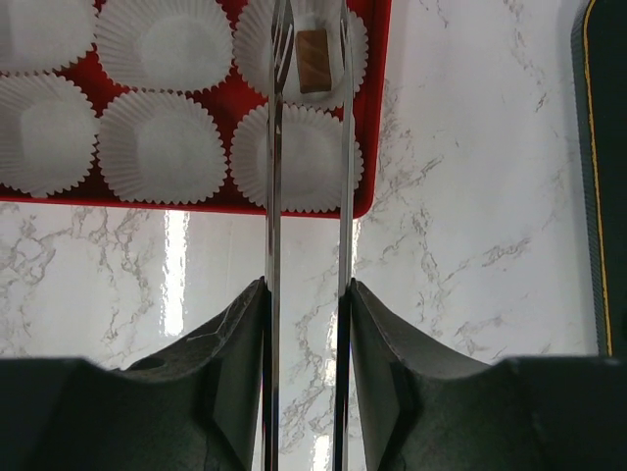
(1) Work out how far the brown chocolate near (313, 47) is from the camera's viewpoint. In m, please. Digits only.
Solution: 0.233
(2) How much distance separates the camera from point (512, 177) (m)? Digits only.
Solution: 0.272
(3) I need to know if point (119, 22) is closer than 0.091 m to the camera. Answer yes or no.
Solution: no
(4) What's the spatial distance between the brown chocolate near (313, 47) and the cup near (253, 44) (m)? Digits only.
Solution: 0.037
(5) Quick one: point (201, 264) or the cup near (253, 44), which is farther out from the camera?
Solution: point (201, 264)
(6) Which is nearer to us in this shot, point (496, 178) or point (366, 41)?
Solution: point (366, 41)
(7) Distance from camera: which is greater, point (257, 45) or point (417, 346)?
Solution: point (257, 45)
